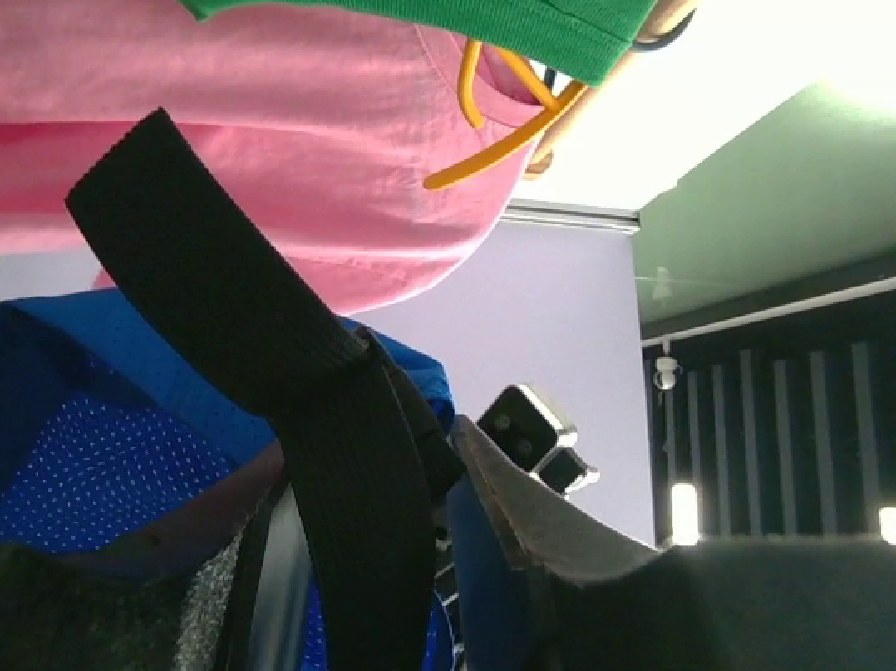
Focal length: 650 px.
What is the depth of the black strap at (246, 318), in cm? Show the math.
Actual size ≈ 9.1 cm
Opposite edges: (146, 119), (420, 663)
Size in the image = √((420 - 146)² + (663 - 119)²) = 609 px
Depth = focal length · actual size / size in the image = 650 · 9.1 / 609 = 9.7 cm
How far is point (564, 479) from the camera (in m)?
0.341
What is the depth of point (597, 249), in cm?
108.7
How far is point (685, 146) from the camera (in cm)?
89.6
